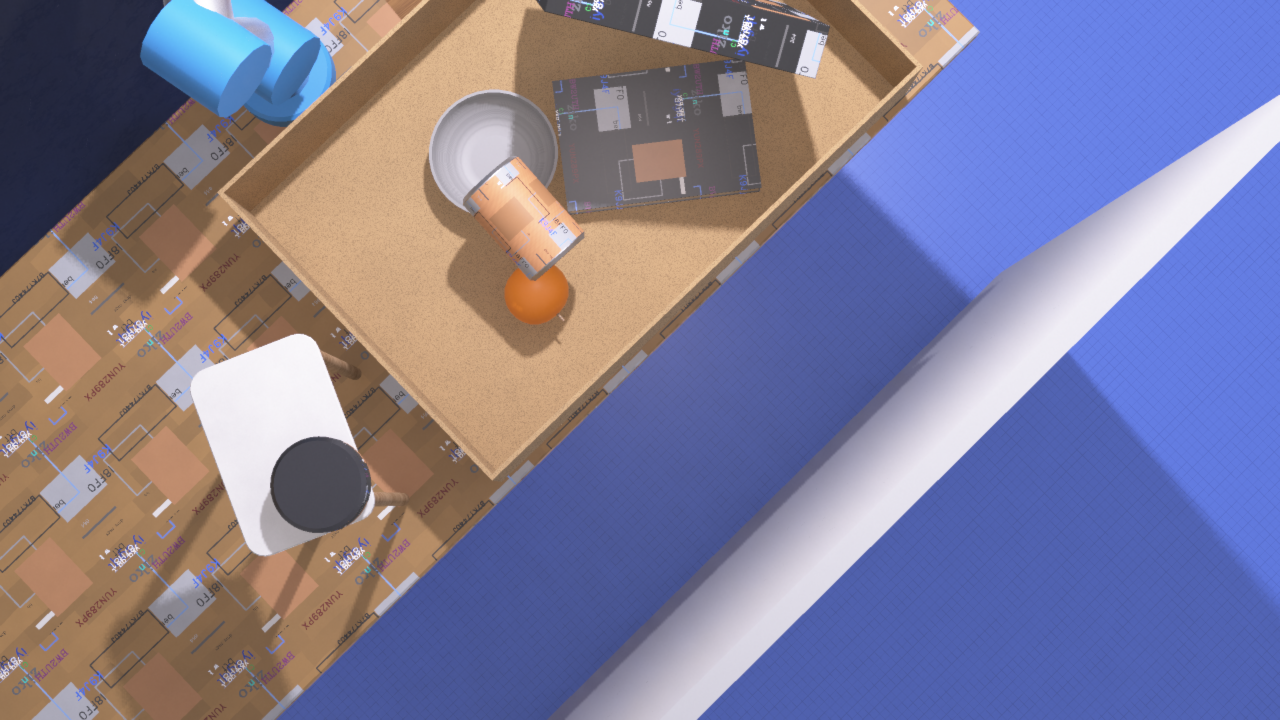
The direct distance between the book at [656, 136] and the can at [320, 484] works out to 1.8 feet.
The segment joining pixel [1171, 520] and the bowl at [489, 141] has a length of 4.2 feet.
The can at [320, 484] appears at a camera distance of 5.0 feet.
